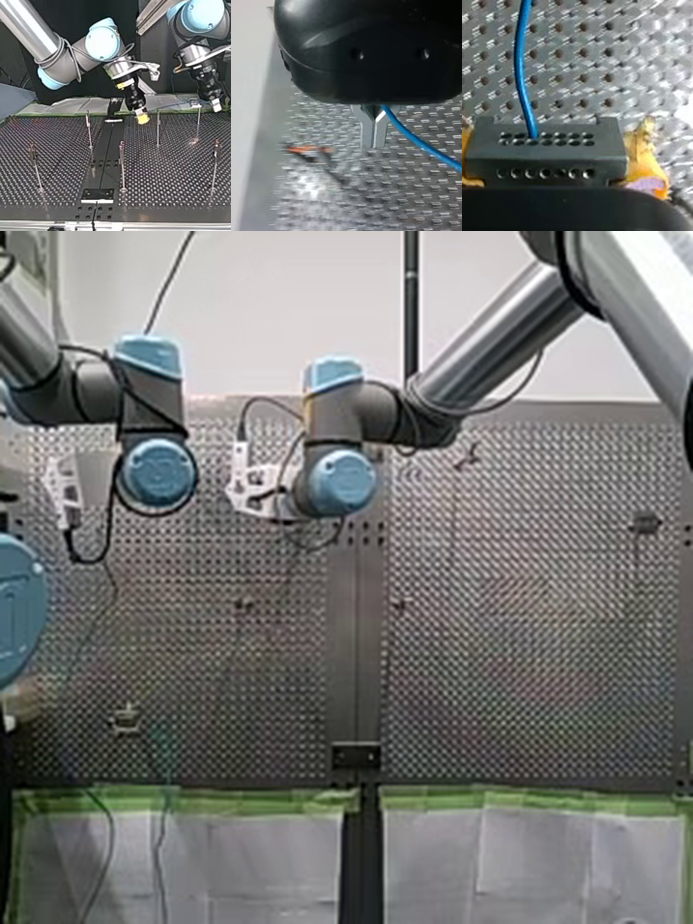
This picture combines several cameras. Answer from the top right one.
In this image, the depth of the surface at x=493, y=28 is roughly 33.6 centimeters.
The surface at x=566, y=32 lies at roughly 34.0 centimeters from the camera.
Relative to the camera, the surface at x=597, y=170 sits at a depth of 11.8 centimeters.
